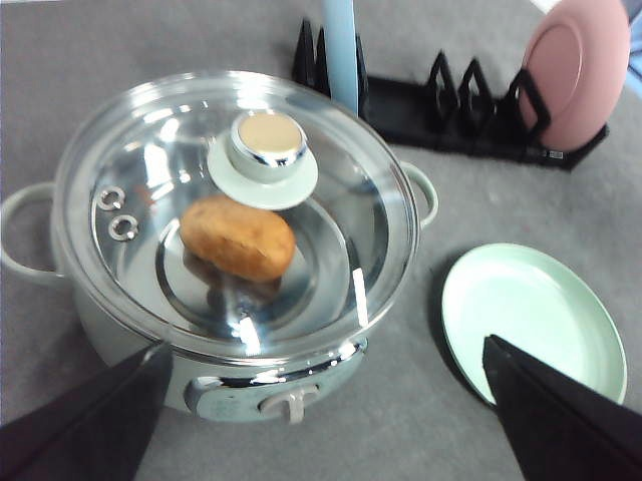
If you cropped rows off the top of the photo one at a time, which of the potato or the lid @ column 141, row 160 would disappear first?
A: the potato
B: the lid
B

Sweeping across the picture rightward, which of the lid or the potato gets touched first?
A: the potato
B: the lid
B

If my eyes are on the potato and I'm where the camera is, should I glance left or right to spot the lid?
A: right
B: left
B

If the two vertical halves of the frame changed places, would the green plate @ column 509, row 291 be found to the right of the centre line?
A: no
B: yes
A

